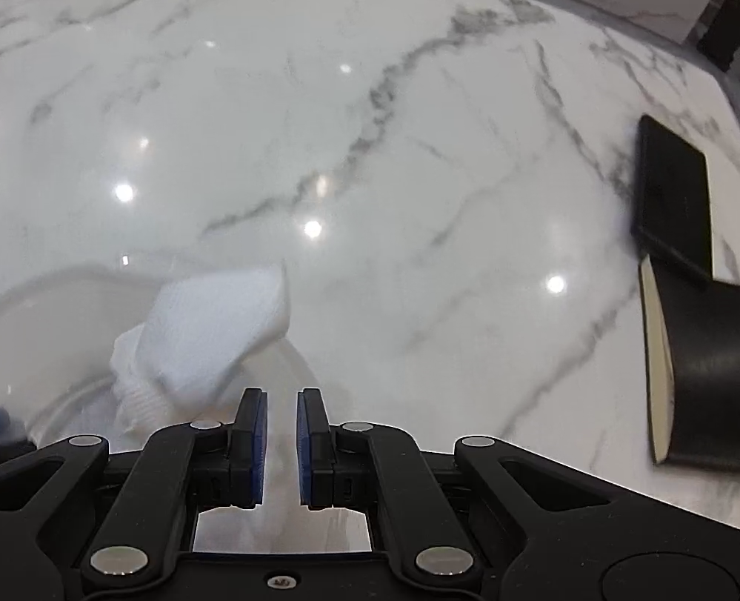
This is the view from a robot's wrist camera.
please estimate depth for point 164,252 Answer: 10.6 inches
Give the depth of point 108,191 relative to the camera. Answer: 11.0 inches
Estimate depth: point 171,183. Answer: 11.4 inches
What's the as-the-crow-flies distance from point 108,191 to point 529,330? Answer: 9.7 inches
Could you check which is nearer to the camera, point 32,93 or point 622,151? Answer: point 32,93
